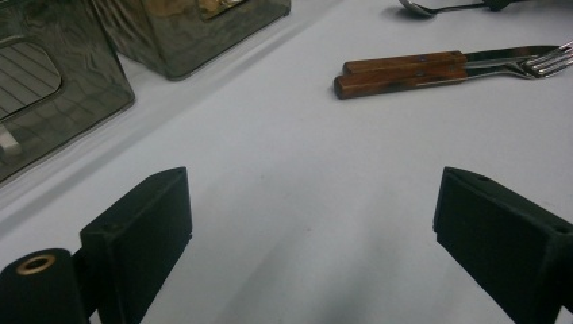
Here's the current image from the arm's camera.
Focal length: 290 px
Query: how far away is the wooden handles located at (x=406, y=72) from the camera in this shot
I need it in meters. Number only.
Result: 0.208
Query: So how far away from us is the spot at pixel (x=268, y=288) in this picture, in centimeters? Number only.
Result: 12.4
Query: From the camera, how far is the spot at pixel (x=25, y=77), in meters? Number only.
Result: 0.143
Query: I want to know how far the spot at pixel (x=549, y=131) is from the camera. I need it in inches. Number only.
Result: 7.3
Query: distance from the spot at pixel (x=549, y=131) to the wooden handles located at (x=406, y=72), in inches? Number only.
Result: 3.8
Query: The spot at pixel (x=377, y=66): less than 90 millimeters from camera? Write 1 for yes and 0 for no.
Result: 0
